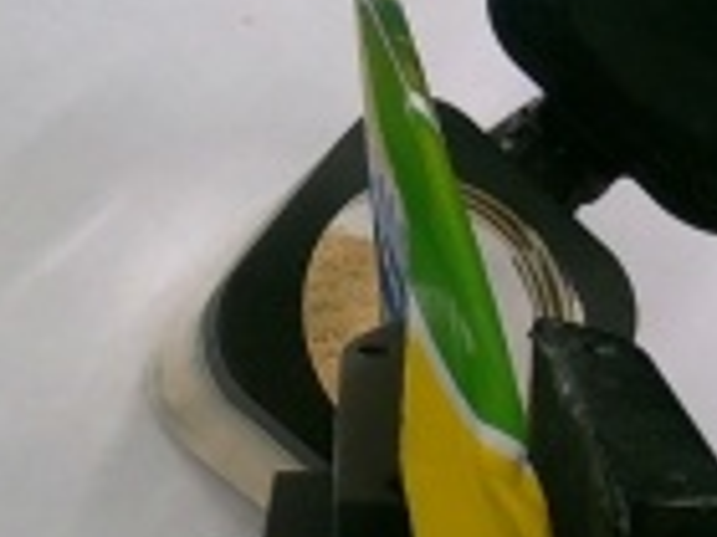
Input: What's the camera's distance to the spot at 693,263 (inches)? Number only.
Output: 13.4
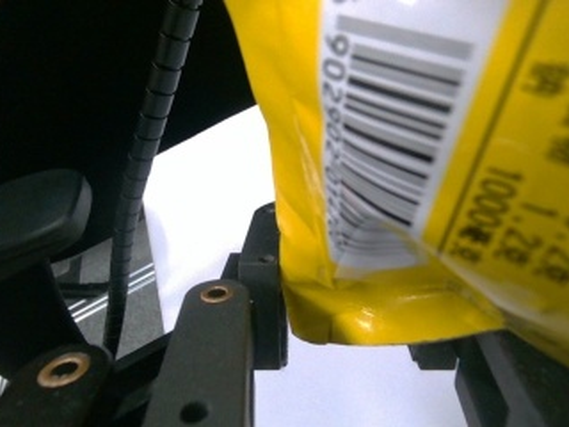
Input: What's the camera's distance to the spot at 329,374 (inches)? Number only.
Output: 7.6
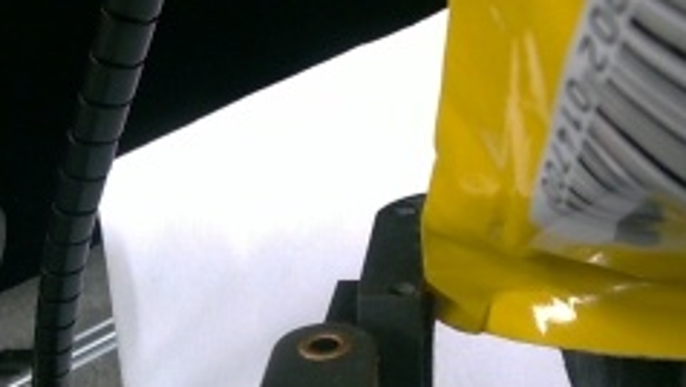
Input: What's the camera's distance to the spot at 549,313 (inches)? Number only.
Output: 2.6
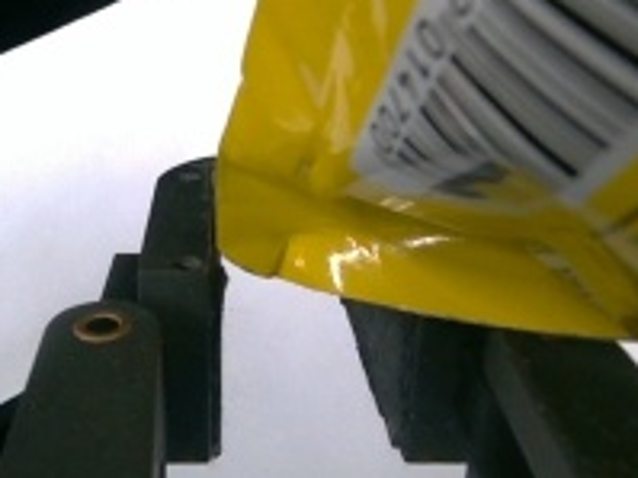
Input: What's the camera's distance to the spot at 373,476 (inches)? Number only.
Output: 8.1
